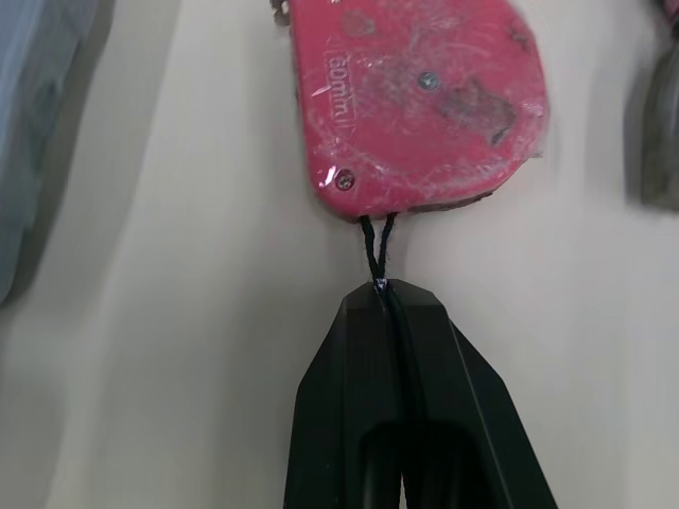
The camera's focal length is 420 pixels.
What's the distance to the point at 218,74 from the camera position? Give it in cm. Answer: 11.4 centimetres
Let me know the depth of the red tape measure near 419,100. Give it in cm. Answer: 9.5 centimetres
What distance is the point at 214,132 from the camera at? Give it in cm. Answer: 11.1 centimetres
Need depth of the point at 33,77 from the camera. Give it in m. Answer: 0.095 metres
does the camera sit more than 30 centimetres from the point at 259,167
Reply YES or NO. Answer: NO
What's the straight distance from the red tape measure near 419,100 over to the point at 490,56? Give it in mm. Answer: 20 millimetres
